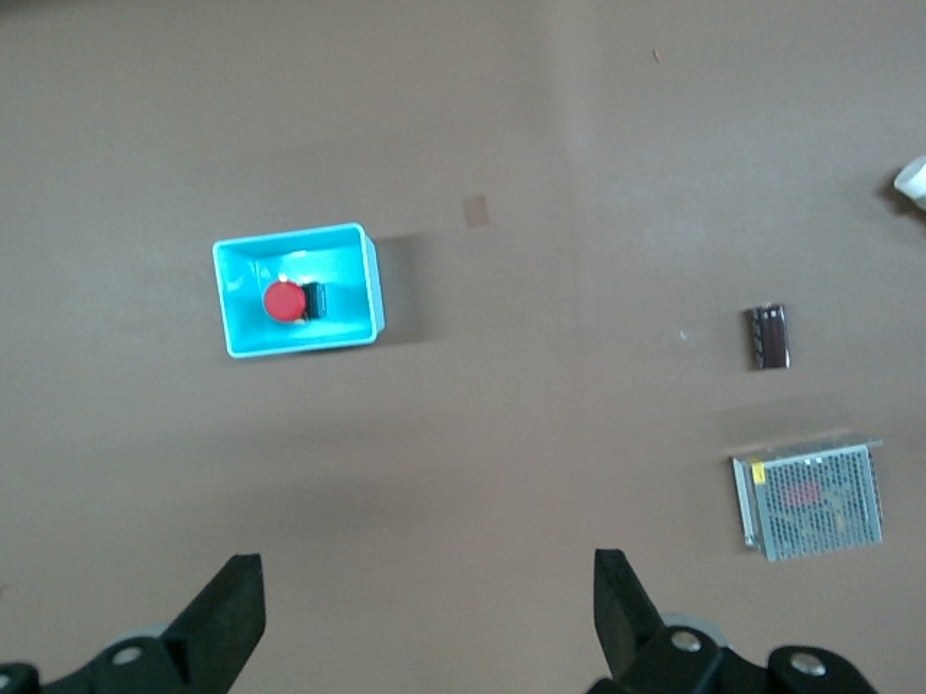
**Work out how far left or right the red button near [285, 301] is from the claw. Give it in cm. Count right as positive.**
-15.5

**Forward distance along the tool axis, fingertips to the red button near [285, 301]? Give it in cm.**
35.0

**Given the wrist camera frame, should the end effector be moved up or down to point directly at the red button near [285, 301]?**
up

